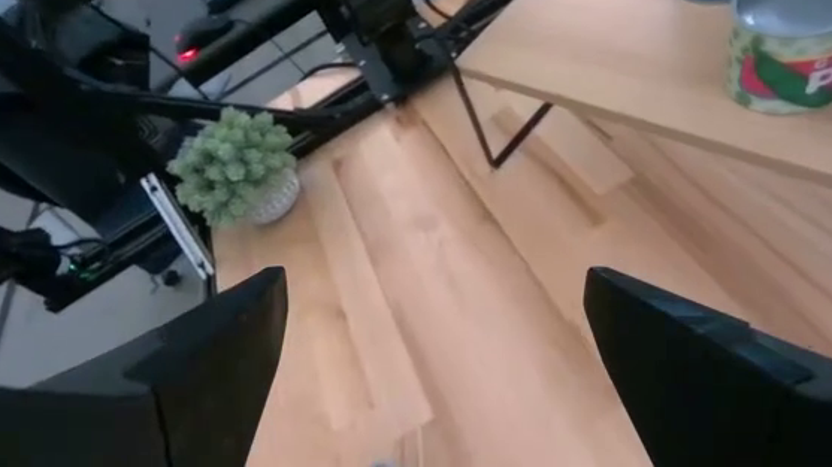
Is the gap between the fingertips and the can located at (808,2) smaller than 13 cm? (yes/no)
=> No
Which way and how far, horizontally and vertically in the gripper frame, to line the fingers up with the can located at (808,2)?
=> Right 20.5 cm / up 6.5 cm
